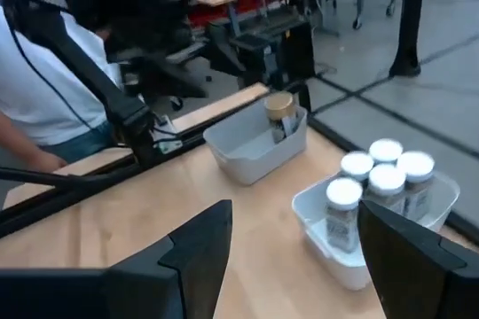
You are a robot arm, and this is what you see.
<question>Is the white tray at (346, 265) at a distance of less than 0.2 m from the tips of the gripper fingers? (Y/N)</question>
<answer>N</answer>
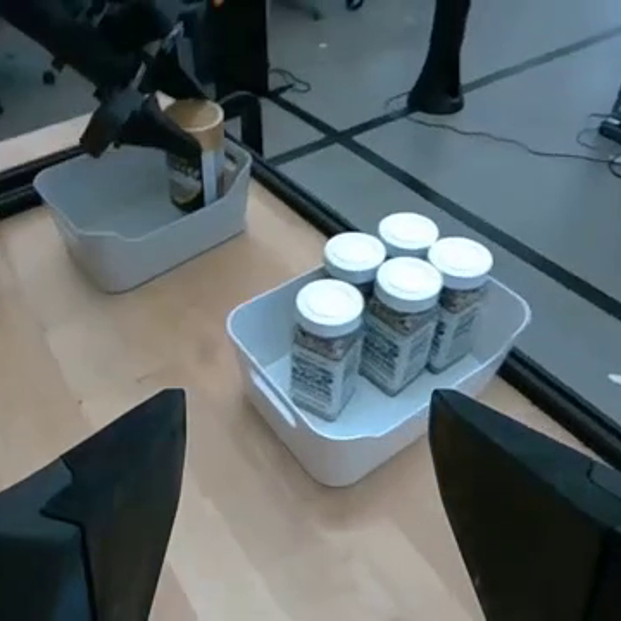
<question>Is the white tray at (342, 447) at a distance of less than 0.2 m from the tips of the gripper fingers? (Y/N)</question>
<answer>N</answer>
